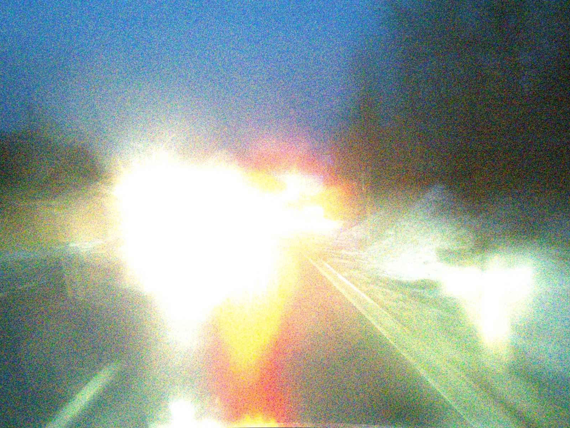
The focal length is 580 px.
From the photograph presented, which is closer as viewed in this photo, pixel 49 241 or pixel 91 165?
pixel 49 241

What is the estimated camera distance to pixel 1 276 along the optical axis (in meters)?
15.2

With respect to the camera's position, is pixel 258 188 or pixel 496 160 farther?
pixel 258 188

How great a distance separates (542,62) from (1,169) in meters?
37.1

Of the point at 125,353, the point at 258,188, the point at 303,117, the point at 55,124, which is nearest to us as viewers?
the point at 125,353

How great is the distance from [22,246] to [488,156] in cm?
1580

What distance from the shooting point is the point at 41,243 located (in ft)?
68.3

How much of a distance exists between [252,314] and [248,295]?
2056mm

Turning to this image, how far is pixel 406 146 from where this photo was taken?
77.3 feet

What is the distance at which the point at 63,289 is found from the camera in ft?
71.7

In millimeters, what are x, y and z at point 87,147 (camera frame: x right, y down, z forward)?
(-15340, -4948, 44438)

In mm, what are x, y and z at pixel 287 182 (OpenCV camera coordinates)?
(185, -2060, 39988)

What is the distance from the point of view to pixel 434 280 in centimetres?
1495

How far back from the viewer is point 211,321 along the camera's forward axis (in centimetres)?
807

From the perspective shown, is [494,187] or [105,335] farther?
[494,187]

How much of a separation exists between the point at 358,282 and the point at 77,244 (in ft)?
48.8

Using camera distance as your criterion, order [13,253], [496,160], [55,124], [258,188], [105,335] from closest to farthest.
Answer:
[105,335], [496,160], [13,253], [258,188], [55,124]

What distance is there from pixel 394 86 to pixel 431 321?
1821cm

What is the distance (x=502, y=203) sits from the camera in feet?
50.6

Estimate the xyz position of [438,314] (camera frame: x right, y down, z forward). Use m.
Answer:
(2.18, 1.37, 8.23)

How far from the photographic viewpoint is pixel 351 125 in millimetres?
58150

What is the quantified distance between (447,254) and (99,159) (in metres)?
34.9

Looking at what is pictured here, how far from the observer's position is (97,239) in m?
25.1
